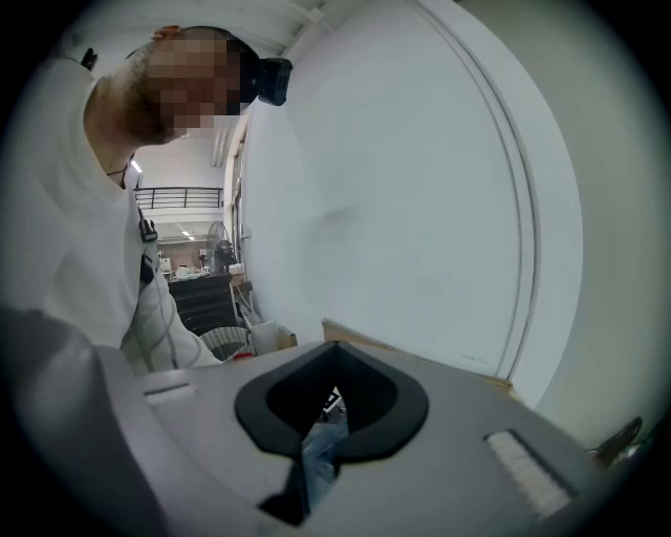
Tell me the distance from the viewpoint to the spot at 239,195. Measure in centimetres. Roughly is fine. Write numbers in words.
Three hundred six centimetres

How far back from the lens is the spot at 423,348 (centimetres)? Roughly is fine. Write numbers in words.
Thirty-five centimetres

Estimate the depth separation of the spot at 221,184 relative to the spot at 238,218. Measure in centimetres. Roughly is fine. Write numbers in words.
Eighty-six centimetres

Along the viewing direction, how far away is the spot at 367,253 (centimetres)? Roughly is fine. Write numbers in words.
Forty-six centimetres

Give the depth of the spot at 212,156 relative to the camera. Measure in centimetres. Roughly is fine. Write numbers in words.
Three hundred seventy-six centimetres

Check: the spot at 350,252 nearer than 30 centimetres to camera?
No

